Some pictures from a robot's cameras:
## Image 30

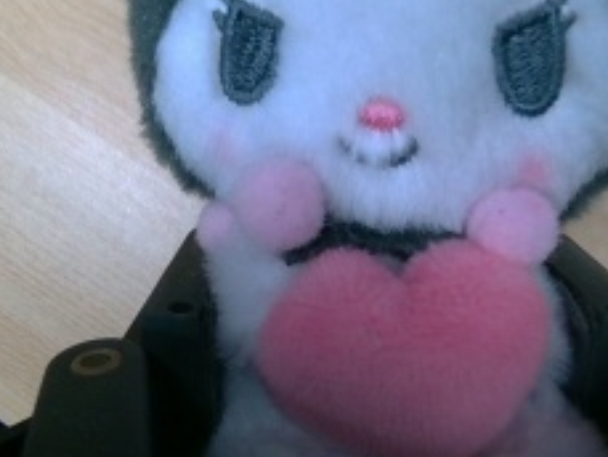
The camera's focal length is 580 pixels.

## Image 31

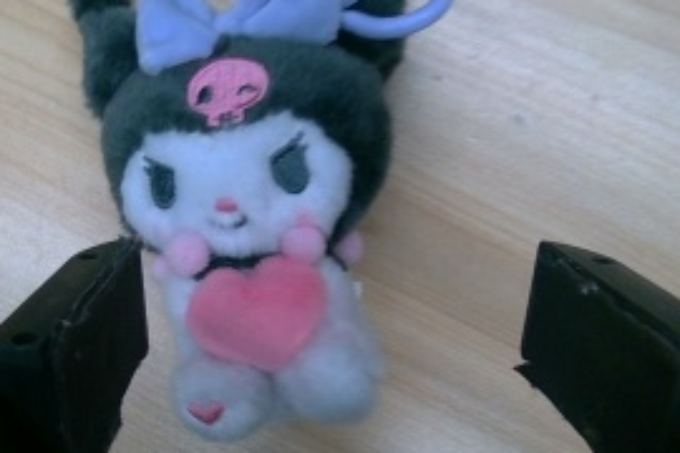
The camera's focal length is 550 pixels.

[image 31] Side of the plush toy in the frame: left.
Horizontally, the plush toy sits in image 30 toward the right.
